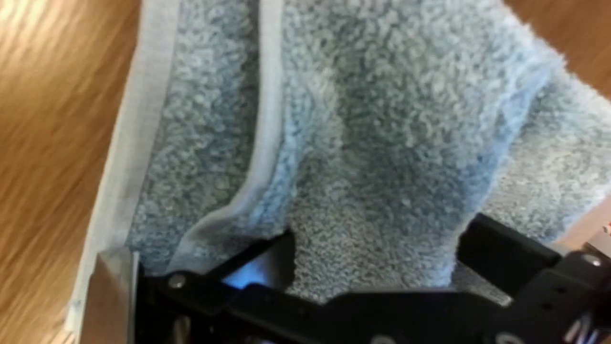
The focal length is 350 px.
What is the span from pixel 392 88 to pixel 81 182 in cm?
10.5

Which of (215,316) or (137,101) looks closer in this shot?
(215,316)

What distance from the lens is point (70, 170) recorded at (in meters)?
0.113

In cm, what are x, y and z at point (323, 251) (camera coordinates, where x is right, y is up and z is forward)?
(0.7, -2.9, 13.1)

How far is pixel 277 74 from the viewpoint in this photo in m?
0.104

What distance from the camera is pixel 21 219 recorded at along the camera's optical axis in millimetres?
117

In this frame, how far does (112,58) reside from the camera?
100mm

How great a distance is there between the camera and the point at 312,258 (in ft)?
0.432

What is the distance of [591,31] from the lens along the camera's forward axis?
129 mm

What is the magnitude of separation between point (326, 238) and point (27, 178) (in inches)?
3.94

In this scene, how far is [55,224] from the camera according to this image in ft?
0.395

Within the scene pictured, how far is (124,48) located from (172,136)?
2.8cm

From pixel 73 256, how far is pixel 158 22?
90 mm

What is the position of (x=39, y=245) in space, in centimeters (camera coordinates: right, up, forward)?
(-9.3, -2.5, 12.3)

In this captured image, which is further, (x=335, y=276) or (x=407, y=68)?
(x=335, y=276)

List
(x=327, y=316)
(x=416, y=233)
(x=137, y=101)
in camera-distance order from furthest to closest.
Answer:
(x=416, y=233) > (x=137, y=101) > (x=327, y=316)

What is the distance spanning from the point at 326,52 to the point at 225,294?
0.075 metres

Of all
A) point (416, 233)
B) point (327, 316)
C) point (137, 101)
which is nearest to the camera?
point (327, 316)

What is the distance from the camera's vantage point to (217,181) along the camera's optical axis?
11.9cm

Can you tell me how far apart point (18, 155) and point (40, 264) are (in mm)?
44

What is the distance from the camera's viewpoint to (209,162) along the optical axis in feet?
0.379

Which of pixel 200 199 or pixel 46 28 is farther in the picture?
pixel 200 199

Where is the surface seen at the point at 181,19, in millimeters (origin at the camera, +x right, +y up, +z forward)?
(-35, 43, 99)
